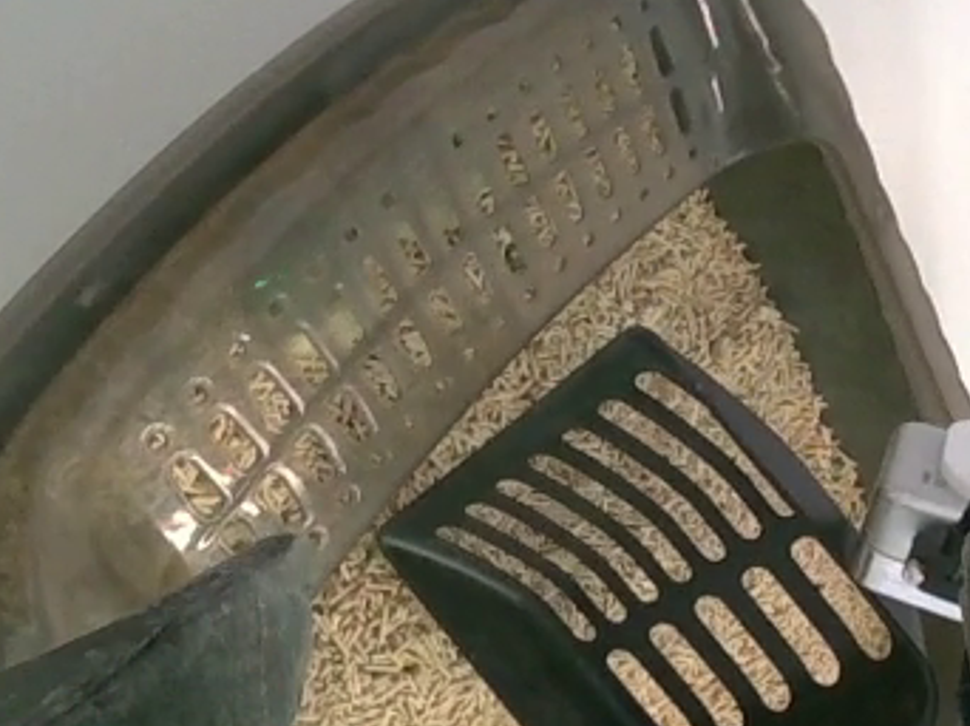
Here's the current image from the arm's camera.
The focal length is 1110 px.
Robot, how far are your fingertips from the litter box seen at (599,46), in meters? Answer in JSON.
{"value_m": 0.131}

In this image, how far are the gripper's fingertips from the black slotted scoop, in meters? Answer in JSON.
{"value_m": 0.110}

